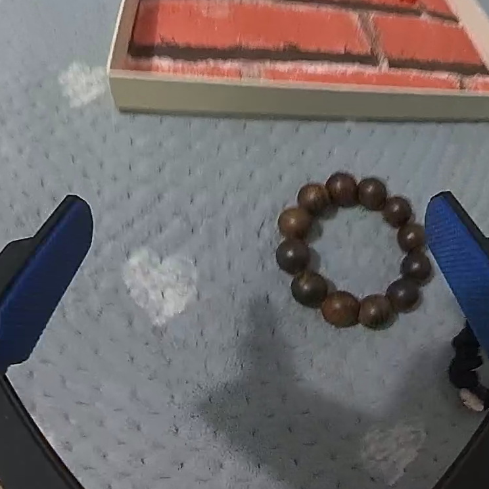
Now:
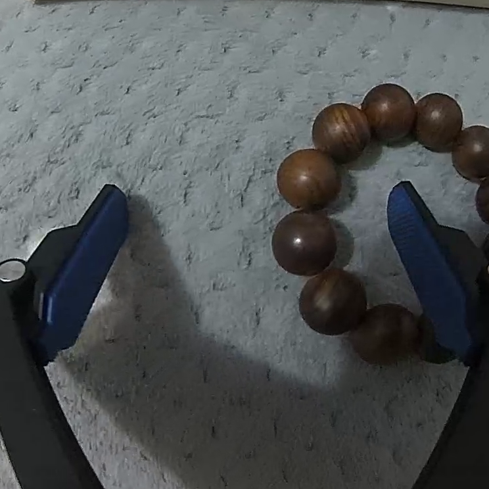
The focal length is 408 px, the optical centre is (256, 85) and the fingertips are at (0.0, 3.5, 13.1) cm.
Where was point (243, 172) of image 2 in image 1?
[259, 219]
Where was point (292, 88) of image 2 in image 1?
[286, 173]
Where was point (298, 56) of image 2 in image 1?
[289, 155]
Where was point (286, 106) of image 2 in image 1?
[283, 183]
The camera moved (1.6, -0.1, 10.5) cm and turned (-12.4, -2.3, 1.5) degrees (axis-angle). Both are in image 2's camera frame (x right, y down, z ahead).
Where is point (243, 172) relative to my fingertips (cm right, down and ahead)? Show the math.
Match in image 1: (259, 219)
Lens distortion: too large to triangulate
Depth by eye: about 12.9 cm
Right of the camera = (x - centre x) * depth / focal length = (243 - 256) * 12.9 / 408 = -0.4 cm
Down from the camera = (y - centre y) * depth / focal length = (172 - 85) * 12.9 / 408 = 2.8 cm
From the fingertips = (right, down, depth) - fingertips = (-0.4, 2.8, 12.9) - (0.0, 3.5, 13.1) = (-0.4, -0.7, -0.2) cm
Between the fingers? yes
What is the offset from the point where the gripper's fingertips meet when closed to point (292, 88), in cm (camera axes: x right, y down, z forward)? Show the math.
Match in image 1: (286, 173)
Lens distortion: small
Without the rotation = (286, 173) rotated by (12.4, 2.3, -1.5) degrees = (303, 83)
Disparity in x = 303 - 292 = 11 px
Pixels from centre = 303 - 256 = 47 px
Depth = (focal length * move right - pixels from centre * move ahead) / disparity = (408 * 1.6 - 47 * 10.5) / 11 = (652.8 - 493.5) / 11 = 159.3 / 11 = 14.5 cm
Right of the camera = (x - centre x) * depth / focal length = (292 - 256) * 14.5 / 408 = 1.3 cm
Down from the camera = (y - centre y) * depth / focal length = (88 - 85) * 14.5 / 408 = 0.1 cm
From the fingertips = (right, down, depth) - fingertips = (1.3, 0.1, 14.5) - (0.0, 3.5, 13.1) = (1.3, -3.4, 1.4) cm
Between the fingers? no
